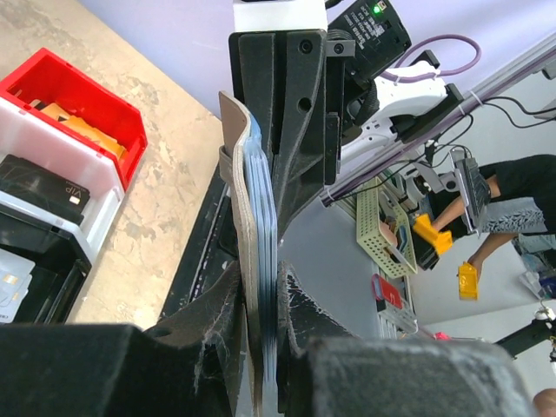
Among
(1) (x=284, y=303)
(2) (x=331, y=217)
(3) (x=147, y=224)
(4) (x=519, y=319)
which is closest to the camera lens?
(1) (x=284, y=303)

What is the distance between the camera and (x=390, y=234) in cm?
99.2

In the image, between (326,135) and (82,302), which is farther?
(82,302)

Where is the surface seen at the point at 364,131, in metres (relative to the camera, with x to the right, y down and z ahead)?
(0.132, -0.128, 0.542)

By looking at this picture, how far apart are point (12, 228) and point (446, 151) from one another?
2.950ft

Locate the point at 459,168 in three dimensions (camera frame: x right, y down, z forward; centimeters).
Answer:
(36.7, -8.8, 69.7)

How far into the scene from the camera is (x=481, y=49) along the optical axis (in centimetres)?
70.5

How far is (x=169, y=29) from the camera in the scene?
0.716 metres

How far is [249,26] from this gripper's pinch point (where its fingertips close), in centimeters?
13.9

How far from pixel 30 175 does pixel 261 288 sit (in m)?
0.433

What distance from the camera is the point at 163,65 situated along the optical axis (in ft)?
2.522

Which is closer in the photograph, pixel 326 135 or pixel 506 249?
pixel 326 135

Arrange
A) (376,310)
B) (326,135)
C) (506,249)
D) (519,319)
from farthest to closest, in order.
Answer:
(506,249) > (519,319) > (376,310) > (326,135)

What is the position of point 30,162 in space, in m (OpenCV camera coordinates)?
(-0.317, -0.061, 0.421)

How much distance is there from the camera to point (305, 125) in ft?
0.635

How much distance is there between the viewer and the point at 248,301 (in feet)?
0.366

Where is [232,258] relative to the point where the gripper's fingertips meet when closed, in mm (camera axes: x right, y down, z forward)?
(-83, 61, 469)

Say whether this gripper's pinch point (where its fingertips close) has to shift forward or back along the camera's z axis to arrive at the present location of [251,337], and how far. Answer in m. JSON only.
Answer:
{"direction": "back", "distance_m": 0.033}

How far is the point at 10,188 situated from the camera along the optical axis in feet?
1.265

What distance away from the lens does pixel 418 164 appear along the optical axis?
884mm

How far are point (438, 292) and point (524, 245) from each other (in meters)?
0.751

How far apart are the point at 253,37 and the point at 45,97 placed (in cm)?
44.6

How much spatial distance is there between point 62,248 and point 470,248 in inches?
120.73

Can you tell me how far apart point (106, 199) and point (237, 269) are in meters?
0.384

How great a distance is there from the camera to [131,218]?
0.507 metres

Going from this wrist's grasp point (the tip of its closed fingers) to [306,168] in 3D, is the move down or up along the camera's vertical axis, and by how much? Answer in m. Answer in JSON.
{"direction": "up", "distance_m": 0.052}
